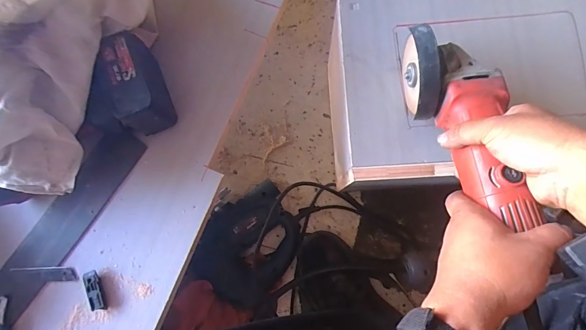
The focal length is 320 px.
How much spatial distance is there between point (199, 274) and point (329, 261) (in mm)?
230

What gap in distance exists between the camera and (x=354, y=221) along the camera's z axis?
64.3 centimetres

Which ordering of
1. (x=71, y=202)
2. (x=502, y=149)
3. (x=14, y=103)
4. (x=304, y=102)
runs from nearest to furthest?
(x=502, y=149)
(x=14, y=103)
(x=71, y=202)
(x=304, y=102)

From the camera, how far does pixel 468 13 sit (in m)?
0.443

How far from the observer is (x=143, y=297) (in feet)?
1.329

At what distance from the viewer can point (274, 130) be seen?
679 millimetres

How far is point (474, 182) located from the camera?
1.052 ft

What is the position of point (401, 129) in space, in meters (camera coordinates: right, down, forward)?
(0.147, -0.048, 0.430)

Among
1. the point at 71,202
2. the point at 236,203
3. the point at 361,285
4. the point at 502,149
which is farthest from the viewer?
the point at 236,203

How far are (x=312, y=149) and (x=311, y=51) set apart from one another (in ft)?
0.711

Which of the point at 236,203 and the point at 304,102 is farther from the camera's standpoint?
the point at 304,102

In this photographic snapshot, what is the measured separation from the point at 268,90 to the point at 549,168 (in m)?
0.534

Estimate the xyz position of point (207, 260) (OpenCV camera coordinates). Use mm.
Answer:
(-150, 168, 567)

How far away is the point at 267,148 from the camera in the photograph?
26.51 inches

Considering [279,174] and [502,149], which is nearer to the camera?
[502,149]

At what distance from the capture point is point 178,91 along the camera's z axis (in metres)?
0.447

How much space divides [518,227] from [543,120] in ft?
0.313

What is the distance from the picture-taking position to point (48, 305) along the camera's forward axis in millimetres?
396

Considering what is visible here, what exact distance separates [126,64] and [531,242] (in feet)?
1.459

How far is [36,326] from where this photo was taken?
1.292 feet

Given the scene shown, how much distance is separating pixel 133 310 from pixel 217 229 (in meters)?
0.203

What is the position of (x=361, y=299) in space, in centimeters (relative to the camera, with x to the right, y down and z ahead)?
(11.1, 21.6, 51.7)

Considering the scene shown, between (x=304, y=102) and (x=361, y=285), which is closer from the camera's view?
(x=361, y=285)
